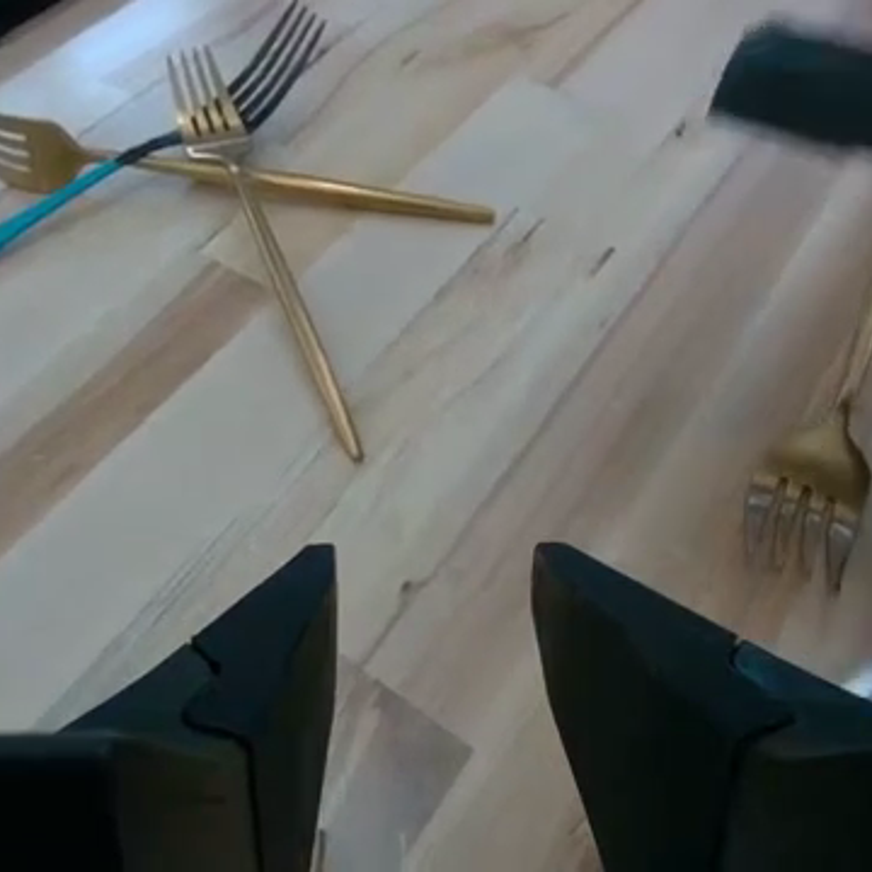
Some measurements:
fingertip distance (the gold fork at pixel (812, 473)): 15 centimetres
